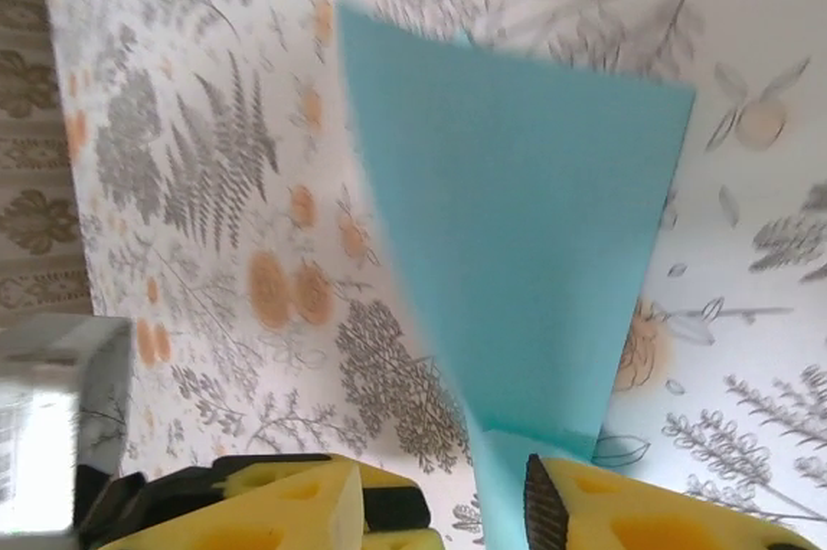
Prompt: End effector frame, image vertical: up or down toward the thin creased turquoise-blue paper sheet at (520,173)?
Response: up

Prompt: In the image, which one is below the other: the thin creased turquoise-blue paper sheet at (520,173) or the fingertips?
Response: the fingertips

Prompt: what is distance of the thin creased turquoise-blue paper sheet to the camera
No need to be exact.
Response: 164 millimeters

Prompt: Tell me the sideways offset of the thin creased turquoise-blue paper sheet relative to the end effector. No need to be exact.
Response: 23 millimeters right

